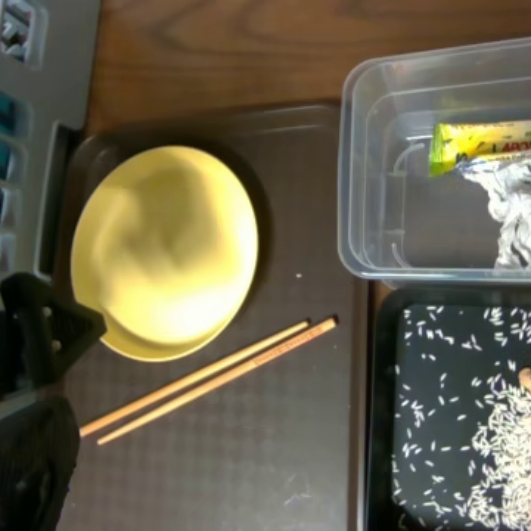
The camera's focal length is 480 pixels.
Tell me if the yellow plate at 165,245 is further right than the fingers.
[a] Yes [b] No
b
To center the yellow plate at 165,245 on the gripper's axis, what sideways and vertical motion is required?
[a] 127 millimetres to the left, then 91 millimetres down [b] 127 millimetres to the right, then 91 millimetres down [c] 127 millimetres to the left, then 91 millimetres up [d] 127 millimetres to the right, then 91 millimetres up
a
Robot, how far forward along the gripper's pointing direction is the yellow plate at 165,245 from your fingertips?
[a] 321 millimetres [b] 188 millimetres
a
